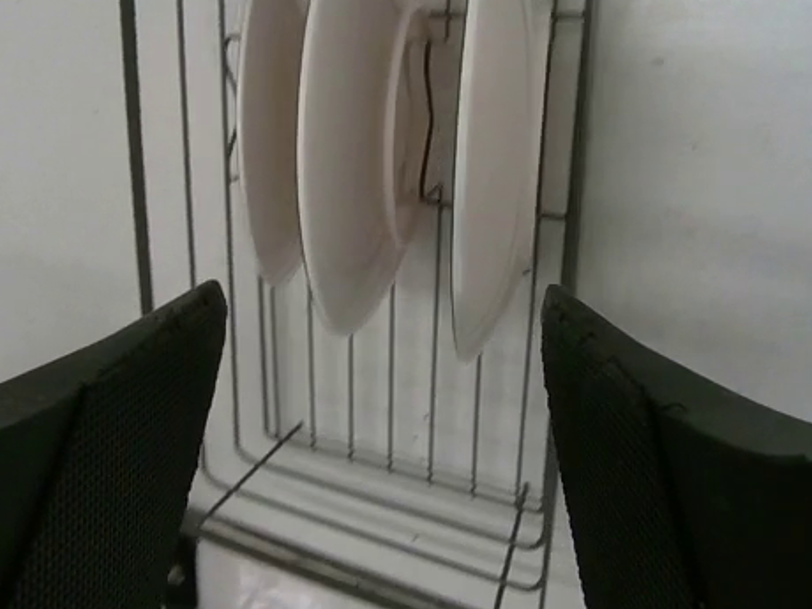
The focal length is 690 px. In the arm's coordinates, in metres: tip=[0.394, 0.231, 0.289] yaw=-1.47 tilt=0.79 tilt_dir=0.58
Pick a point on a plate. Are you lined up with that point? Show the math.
Plate: pixel (505, 29)
Going straight down, the gripper lands at: (520, 215)
Offset right in the picture: about -0.007 m
Offset up in the picture: about 0.064 m
Picture right, in the arm's axes = (cos(yaw), sin(yaw)) = (cos(-1.47), sin(-1.47)) = (0.101, -0.995)
Picture up, in the arm's axes = (-sin(yaw), cos(yaw)) = (0.995, 0.101)
Move = offset right * picture right + offset up * picture up = -0.007 * (0.101, -0.995) + 0.064 * (0.995, 0.101) = (0.063, 0.013) m
Target = tip + move = (0.394, 0.231) + (0.063, 0.013) = (0.457, 0.244) m
Length of the move = sqrt(0.063^2 + 0.013^2) = 0.064 m
Lined up (within 0.02 m)? 0.064 >= 0.02, so no
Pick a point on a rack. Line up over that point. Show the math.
Rack: pixel (371, 424)
Going straight down, the gripper lands at: (520, 215)
Offset right in the picture: about -0.151 m
Offset up in the picture: about -0.197 m
Picture right, in the arm's axes = (cos(yaw), sin(yaw)) = (cos(-1.47), sin(-1.47)) = (0.101, -0.995)
Picture up, in the arm's axes = (-sin(yaw), cos(yaw)) = (0.995, 0.101)
Move = offset right * picture right + offset up * picture up = -0.151 * (0.101, -0.995) + (-0.197) * (0.995, 0.101) = (-0.211, 0.130) m
Target = tip + move = (0.394, 0.231) + (-0.211, 0.130) = (0.183, 0.361) m
Length of the move = sqrt((-0.211)^2 + 0.130^2) = 0.248 m
Lined up before moving (within 0.02 m)? 0.248 >= 0.02, so no
